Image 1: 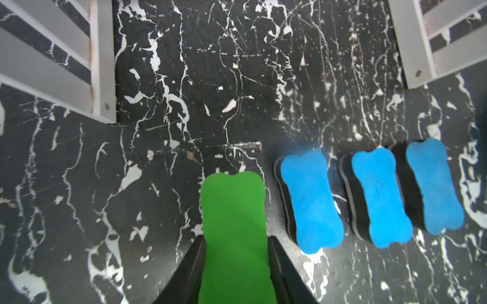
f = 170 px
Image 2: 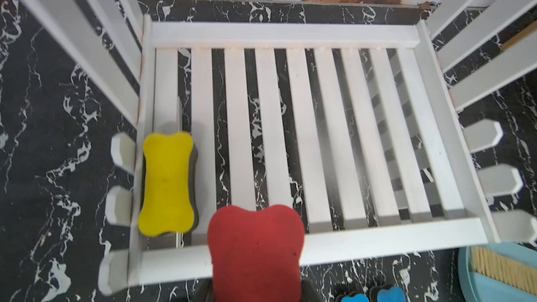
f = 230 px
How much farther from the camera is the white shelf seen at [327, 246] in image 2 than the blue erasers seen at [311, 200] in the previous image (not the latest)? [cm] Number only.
4.0
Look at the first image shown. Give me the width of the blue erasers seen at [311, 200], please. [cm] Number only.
3.9
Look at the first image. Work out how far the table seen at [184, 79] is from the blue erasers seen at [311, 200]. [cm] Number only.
14.1
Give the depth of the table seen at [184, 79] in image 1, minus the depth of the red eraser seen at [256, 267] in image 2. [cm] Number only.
5.8
